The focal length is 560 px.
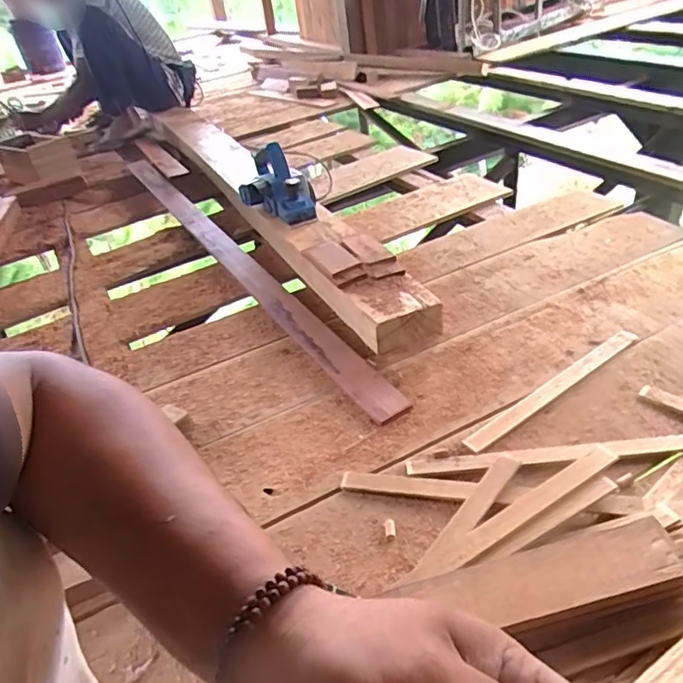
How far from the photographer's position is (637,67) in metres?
2.216

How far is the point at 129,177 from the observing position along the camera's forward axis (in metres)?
1.826

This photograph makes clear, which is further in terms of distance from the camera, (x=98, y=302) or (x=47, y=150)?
(x=47, y=150)

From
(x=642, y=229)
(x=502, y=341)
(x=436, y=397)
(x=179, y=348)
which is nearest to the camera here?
(x=436, y=397)

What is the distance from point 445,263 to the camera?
1245 millimetres

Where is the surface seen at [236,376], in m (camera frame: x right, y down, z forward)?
(-0.189, 0.063, 1.012)

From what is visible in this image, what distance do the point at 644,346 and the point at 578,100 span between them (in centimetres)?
171.2

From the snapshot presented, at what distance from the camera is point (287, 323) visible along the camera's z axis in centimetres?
111.3

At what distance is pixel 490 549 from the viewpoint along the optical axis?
66.6 centimetres

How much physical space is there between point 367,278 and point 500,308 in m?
0.266

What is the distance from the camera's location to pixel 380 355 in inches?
39.63

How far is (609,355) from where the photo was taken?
947 mm

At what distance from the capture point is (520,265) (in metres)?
1.207

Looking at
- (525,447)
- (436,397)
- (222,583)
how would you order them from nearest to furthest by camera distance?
1. (222,583)
2. (525,447)
3. (436,397)

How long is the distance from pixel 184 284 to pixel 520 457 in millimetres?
843

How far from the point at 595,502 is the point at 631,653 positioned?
19.4 centimetres

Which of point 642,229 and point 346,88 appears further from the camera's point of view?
point 346,88

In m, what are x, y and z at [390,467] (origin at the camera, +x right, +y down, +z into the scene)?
(0.071, 0.181, 0.811)

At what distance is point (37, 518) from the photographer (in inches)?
11.94

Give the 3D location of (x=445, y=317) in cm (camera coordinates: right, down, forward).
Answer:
(19.9, -4.7, 108.1)

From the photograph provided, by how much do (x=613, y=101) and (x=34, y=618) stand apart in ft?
8.526

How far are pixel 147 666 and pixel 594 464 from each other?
58.9 cm
